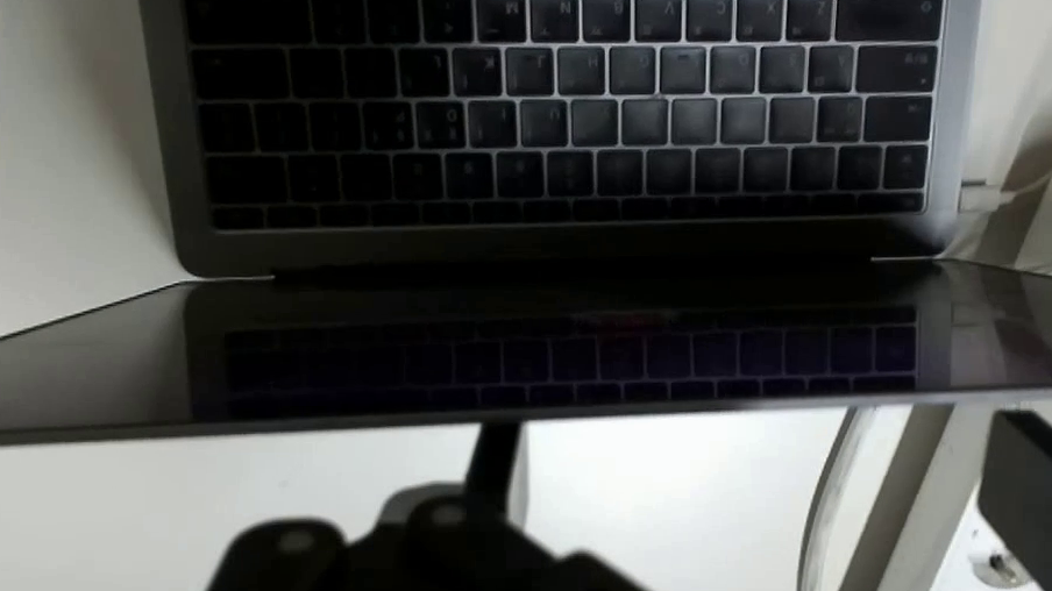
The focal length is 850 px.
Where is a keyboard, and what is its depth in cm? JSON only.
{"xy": [454, 78], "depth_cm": 31.1}
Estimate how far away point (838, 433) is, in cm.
38.0
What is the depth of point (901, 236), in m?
0.35
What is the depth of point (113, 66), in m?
0.31
